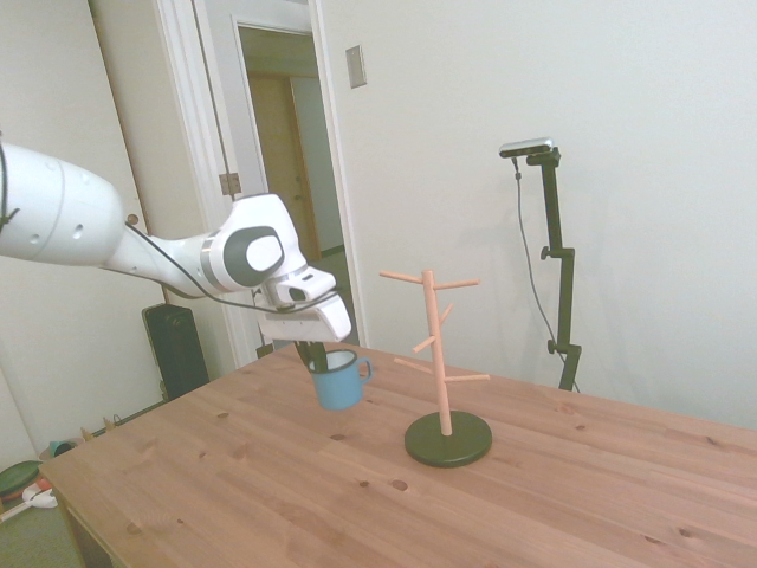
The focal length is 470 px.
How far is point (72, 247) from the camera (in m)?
0.474
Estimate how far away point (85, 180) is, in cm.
47.8
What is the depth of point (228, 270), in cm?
64.6
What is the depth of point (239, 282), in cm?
65.7
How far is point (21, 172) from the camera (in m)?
0.429
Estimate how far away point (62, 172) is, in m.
0.462
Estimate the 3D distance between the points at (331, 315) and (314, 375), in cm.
15.9
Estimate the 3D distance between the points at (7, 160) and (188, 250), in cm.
27.6
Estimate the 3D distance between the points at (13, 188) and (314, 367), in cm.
51.4
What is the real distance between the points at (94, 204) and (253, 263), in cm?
22.3
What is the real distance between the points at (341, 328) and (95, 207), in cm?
38.2
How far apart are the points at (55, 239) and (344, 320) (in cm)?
40.7
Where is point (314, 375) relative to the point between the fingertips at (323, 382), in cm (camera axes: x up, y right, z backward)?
1.5, -1.6, 1.0
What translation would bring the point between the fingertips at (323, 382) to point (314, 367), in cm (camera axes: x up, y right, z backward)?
3.1, -1.4, 2.1
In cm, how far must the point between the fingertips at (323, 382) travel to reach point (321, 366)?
4.1
